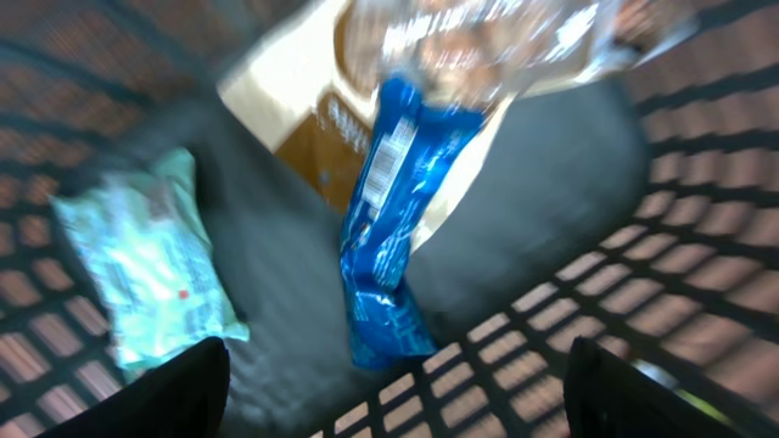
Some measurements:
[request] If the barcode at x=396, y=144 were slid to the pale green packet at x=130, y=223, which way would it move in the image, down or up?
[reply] down
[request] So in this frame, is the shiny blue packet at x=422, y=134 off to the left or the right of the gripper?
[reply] right
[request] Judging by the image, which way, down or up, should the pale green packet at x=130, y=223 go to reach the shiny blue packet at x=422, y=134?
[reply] up
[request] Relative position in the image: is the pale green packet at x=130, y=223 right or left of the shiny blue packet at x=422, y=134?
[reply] left
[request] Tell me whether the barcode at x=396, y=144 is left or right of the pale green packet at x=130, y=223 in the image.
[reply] right
